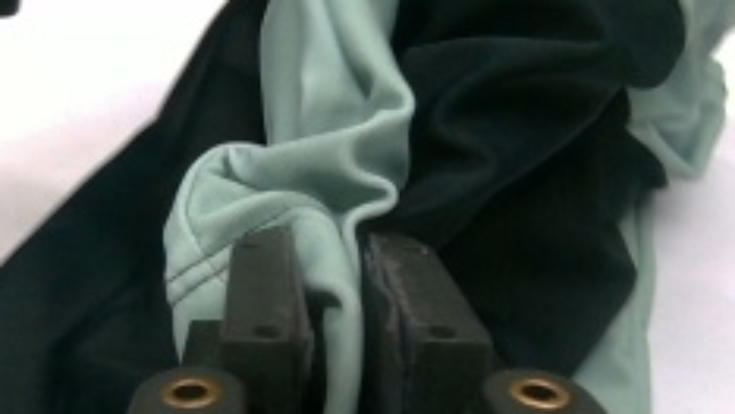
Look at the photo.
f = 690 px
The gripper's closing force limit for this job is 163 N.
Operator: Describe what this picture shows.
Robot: A gripper with two dark jaws is reaching into crumpled pale green and black fabric lying on a white surface.
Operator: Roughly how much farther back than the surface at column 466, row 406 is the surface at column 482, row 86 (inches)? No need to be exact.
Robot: 2
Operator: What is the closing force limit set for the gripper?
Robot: 163 N
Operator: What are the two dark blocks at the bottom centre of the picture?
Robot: They are the jaws of the gripper.
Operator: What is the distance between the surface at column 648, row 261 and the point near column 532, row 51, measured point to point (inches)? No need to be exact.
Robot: 4
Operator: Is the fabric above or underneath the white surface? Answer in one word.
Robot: Above
